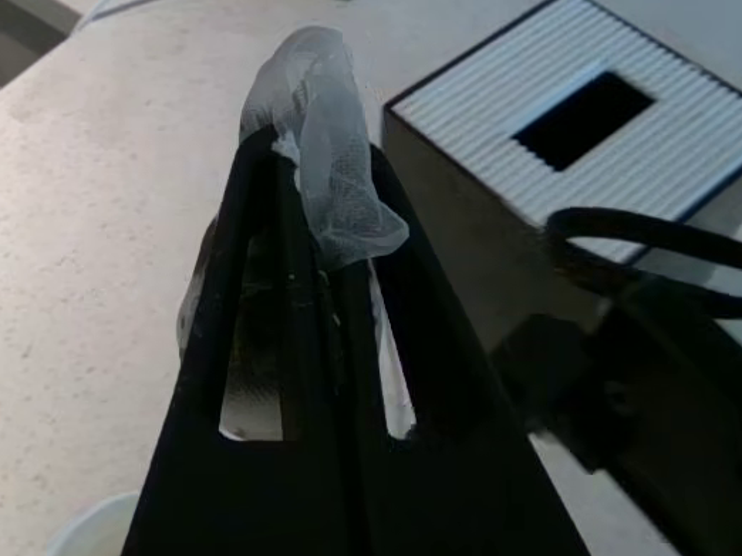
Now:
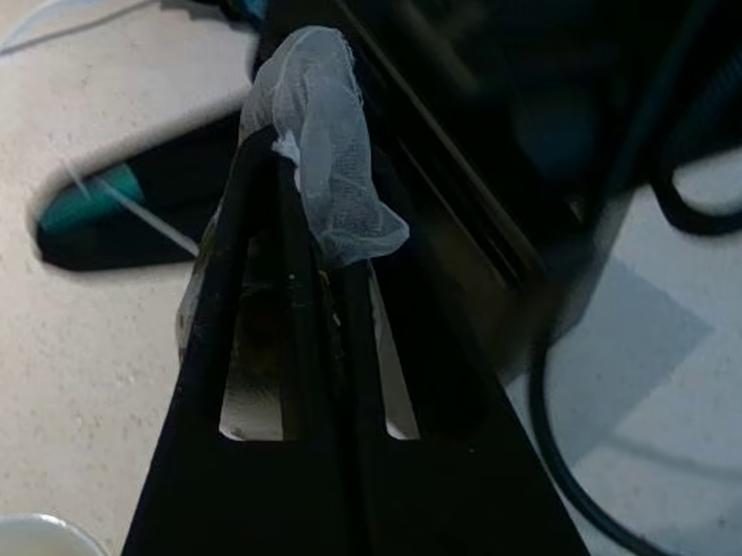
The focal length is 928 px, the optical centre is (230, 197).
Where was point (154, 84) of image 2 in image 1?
[249, 51]
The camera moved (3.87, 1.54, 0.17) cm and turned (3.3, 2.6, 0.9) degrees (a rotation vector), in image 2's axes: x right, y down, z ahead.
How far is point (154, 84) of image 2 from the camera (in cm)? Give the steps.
In image 1: (249, 51)
Lens distortion: small
Without the rotation = (249, 51) rotated by (-3.3, -2.6, -0.9) degrees = (205, 105)
Shift in x = 205 − 154 = 51 px
Pixels from centre = 205 − 230 = -25 px
Depth = (focal length × move right − pixels from centre × move ahead) ÷ shift = (928 × 3.87 − (-25) × 0.17) ÷ 51 = (3591.36 − (-4.25)) ÷ 51 = 3595.61 ÷ 51 = 70.5 cm
